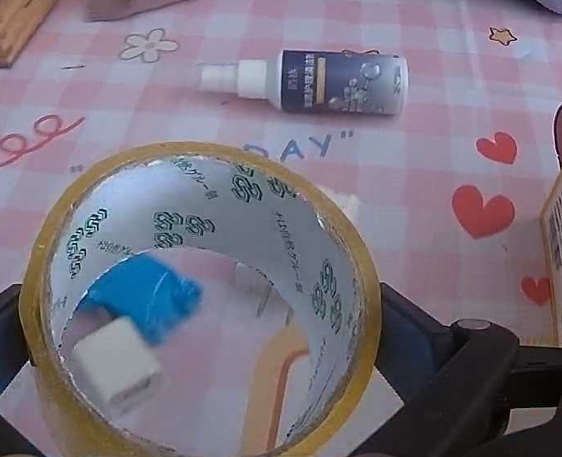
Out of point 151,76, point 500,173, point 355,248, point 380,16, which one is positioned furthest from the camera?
point 380,16

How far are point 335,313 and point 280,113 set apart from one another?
0.220 m

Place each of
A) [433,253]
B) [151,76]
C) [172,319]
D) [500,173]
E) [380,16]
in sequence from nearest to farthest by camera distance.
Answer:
[172,319] → [433,253] → [500,173] → [151,76] → [380,16]

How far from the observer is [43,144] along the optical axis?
0.331 metres

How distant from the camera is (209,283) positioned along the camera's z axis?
0.279m

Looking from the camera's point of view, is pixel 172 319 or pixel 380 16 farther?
pixel 380 16

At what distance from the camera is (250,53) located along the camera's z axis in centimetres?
37.7

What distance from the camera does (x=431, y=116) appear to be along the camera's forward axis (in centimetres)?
34.2

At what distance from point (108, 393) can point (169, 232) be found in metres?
0.101

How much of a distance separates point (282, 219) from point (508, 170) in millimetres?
209

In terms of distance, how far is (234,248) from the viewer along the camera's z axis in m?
0.164

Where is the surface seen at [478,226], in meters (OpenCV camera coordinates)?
(0.100, 0.001, 0.296)

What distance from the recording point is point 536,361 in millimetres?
90

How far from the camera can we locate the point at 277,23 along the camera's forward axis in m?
0.396

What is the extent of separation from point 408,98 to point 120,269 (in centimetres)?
19.7

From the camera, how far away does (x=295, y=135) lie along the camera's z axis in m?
0.334

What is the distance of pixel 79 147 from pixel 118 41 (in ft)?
0.330

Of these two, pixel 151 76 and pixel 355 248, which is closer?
pixel 355 248

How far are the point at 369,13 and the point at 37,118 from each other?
0.233 meters

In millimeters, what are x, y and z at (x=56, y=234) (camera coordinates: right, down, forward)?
(-46, 2, 121)

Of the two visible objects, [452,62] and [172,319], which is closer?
[172,319]

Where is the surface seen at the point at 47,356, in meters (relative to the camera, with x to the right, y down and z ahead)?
(-0.042, 0.024, 0.104)

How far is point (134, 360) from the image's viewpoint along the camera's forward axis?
9.04 inches
